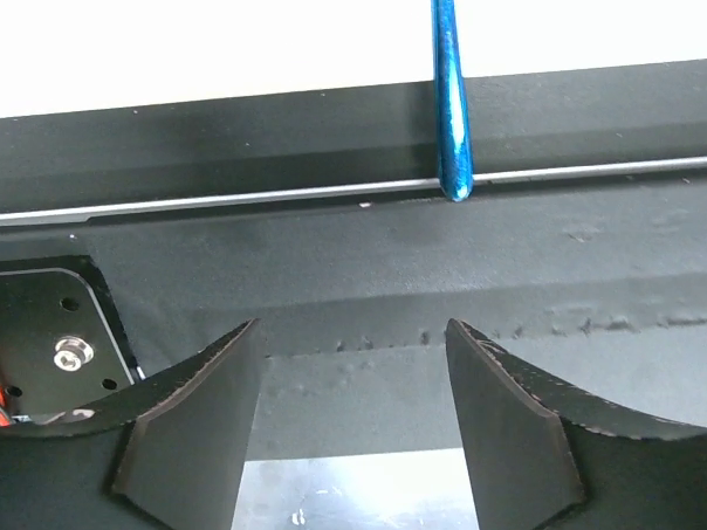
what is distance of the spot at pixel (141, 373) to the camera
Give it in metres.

approximately 0.195 m

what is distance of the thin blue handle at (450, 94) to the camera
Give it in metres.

approximately 0.139 m

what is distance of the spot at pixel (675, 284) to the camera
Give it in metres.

approximately 0.171 m

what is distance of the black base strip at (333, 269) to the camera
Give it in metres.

approximately 0.171 m

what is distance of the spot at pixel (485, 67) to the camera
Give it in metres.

approximately 0.137 m

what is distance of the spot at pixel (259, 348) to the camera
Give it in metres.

approximately 0.143 m

